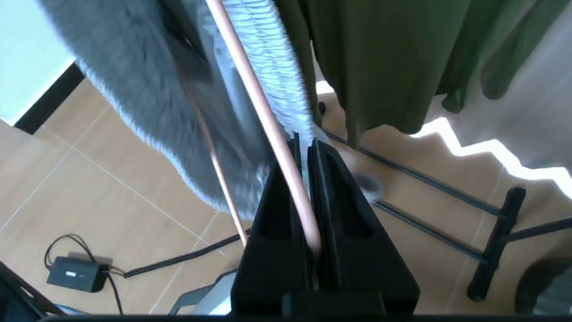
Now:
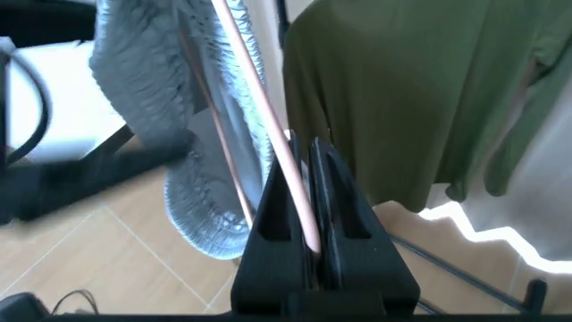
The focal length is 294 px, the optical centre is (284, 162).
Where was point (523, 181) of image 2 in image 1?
[520, 89]
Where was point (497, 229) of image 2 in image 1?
[483, 142]
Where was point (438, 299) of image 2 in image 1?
[423, 213]
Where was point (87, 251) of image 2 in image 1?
[66, 197]
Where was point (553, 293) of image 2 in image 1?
[530, 198]
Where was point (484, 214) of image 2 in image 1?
[472, 128]
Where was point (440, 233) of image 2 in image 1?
[427, 150]
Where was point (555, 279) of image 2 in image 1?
[533, 185]
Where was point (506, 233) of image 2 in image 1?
[492, 145]
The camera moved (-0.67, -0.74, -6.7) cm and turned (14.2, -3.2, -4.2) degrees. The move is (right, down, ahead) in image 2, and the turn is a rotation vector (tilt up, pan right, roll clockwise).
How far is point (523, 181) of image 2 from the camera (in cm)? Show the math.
Match in image 1: (520, 89)
Lens distortion: small
Corrected for the turn = (520, 89) rotated by (-14.2, 3.2, 4.2) degrees = (544, 180)
Parallax in x = 544 − 523 = 21 px
Pixels from centre = 544 − 284 = 260 px
Depth = (focal length × move right − pixels from centre × move ahead) ÷ parallax = (294 × (-0.67) − 260 × (-6.7)) ÷ 21 = (-196.98 − (-1742)) ÷ 21 = 1545.02 ÷ 21 = 73.6 cm
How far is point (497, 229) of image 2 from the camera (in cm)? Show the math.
Match in image 1: (483, 142)
Lens distortion: small
Corrected for the turn = (483, 142) rotated by (-14.2, 3.2, 4.2) degrees = (511, 232)
Parallax in x = 511 − 497 = 14 px
Pixels from centre = 511 − 284 = 227 px
Depth = (focal length × move right − pixels from centre × move ahead) ÷ parallax = (294 × (-0.67) − 227 × (-6.7)) ÷ 14 = (-196.98 − (-1520.9)) ÷ 14 = 1323.92 ÷ 14 = 94.6 cm
